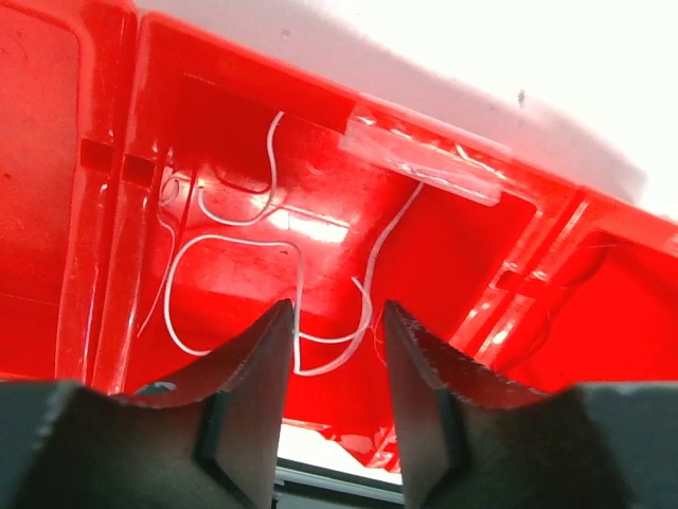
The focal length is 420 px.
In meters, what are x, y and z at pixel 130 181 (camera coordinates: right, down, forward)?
(-0.053, -0.020, 0.103)

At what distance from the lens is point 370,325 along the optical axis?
229mm

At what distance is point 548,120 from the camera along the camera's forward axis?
189 mm

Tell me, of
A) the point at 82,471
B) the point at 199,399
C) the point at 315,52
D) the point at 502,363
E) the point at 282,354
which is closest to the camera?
the point at 82,471

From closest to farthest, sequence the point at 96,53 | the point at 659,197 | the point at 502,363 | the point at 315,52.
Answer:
the point at 96,53, the point at 315,52, the point at 659,197, the point at 502,363

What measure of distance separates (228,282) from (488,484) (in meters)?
0.17

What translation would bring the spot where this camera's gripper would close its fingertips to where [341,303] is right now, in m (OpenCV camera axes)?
(0.002, 0.006, 0.077)

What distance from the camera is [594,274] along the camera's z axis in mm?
234

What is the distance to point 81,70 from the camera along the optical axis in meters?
0.09

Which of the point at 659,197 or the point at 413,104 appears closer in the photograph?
the point at 413,104

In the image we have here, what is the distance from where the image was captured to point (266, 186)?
0.19 m

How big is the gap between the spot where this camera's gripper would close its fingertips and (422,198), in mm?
75

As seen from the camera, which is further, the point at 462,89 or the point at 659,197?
the point at 659,197

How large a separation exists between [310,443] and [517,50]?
269 millimetres

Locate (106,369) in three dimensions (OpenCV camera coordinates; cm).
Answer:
(-7.7, 3.5, 13.4)

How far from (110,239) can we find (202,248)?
0.295 feet

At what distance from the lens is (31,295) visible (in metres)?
0.20

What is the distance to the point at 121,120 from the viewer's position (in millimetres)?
95

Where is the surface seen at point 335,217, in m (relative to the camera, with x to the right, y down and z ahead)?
(-0.003, -0.021, 0.201)

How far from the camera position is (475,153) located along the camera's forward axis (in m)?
0.11

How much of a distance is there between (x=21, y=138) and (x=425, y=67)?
166mm

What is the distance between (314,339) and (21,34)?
182mm

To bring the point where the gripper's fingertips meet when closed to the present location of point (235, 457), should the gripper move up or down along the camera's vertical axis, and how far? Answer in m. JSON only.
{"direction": "down", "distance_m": 0.021}

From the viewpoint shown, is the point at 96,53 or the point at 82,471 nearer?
the point at 82,471

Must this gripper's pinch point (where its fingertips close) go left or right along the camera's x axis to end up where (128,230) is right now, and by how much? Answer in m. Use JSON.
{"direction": "left", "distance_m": 0.055}

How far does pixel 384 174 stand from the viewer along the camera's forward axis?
19.1 centimetres

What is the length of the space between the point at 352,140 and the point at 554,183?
0.06 meters
